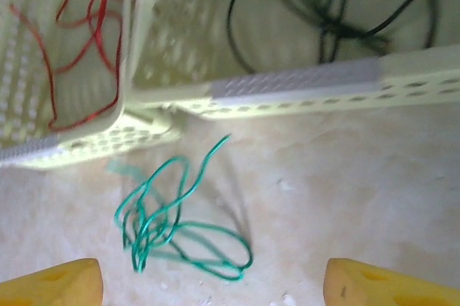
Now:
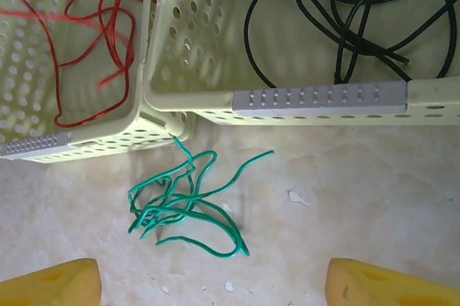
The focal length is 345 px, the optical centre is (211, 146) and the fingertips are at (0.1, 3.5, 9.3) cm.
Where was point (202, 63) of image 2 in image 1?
[187, 58]
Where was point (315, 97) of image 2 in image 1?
[291, 80]
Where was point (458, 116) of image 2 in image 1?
[442, 92]
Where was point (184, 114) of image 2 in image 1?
[172, 111]
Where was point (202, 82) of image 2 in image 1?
[188, 77]
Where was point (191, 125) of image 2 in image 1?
[182, 121]
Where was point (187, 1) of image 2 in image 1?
out of view
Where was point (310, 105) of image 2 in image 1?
[286, 88]
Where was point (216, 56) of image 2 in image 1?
[202, 50]
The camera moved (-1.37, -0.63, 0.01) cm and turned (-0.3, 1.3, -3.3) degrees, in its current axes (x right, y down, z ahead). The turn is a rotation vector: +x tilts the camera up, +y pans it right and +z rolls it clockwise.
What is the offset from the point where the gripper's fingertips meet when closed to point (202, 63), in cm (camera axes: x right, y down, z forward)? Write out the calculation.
In image 1: (187, 58)
Lens distortion: small
Without the rotation = (187, 58) rotated by (0.3, -1.3, 3.3) degrees = (184, 54)
Shift in x = 184 - 202 = -18 px
Pixels from centre = 184 - 211 = -27 px
Depth = (focal length * move right - pixels from centre * move ahead) / shift = (345 * (-1.37) - (-27) * 0.01) / (-18) = (-472.65 - (-0.27)) / (-18) = -472.38 / (-18) = 26.2 cm
Right of the camera = (x - centre x) * depth / focal length = (202 - 211) * 26.2 / 345 = -0.7 cm
Down from the camera = (y - centre y) * depth / focal length = (63 - 146) * 26.2 / 345 = -6.3 cm
Offset = (right, down, depth) - fingertips = (-0.7, -6.3, 26.2) - (0.1, 3.5, 9.3) = (-0.8, -9.8, 16.9) cm
Between the fingers? no
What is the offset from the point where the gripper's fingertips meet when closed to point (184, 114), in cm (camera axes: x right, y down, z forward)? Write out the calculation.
In image 1: (172, 111)
Lens distortion: small
Without the rotation = (172, 111) rotated by (0.3, -1.3, 3.3) degrees = (166, 107)
Shift in x = 166 - 184 = -18 px
Pixels from centre = 166 - 211 = -45 px
Depth = (focal length * move right - pixels from centre * move ahead) / shift = (345 * (-1.37) - (-45) * 0.01) / (-18) = (-472.65 - (-0.45)) / (-18) = -472.2 / (-18) = 26.2 cm
Right of the camera = (x - centre x) * depth / focal length = (184 - 211) * 26.2 / 345 = -2.1 cm
Down from the camera = (y - centre y) * depth / focal length = (114 - 146) * 26.2 / 345 = -2.4 cm
Offset = (right, down, depth) - fingertips = (-2.1, -2.4, 26.2) - (0.1, 3.5, 9.3) = (-2.2, -5.9, 16.9) cm
Between the fingers? no
